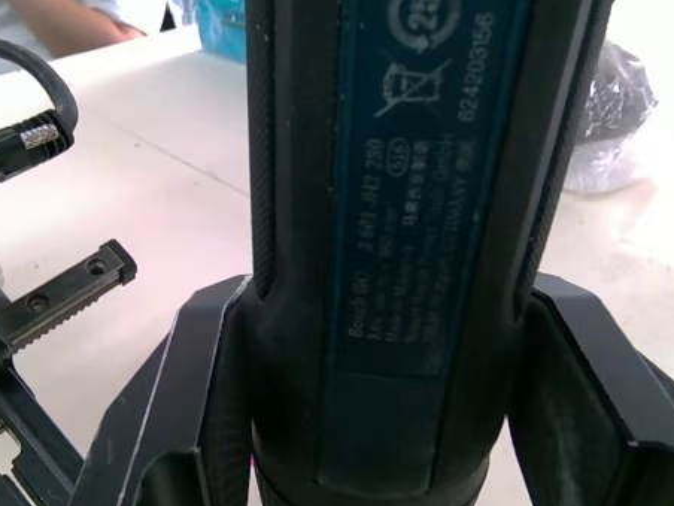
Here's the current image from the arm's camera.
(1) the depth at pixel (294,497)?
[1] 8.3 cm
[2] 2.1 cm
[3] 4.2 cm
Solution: [1]
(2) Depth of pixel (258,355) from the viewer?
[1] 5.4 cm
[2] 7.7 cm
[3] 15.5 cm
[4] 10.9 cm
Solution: [2]
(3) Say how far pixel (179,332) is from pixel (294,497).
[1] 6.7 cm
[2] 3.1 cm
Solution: [2]
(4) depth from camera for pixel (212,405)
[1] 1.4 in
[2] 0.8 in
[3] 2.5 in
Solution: [3]
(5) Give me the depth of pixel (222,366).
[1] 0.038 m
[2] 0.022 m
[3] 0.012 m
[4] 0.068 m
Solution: [4]
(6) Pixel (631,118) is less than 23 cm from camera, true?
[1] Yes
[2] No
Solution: [2]
